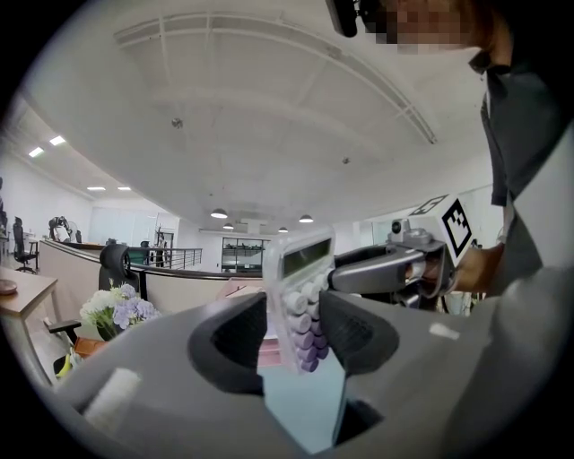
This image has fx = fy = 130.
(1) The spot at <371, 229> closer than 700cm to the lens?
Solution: yes
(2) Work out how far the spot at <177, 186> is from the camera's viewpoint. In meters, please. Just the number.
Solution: 3.289
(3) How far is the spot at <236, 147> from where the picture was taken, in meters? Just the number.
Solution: 2.872
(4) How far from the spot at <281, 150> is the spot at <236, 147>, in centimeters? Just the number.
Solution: 109.9
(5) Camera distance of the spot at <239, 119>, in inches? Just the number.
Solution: 85.4
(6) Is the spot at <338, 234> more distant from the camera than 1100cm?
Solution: no
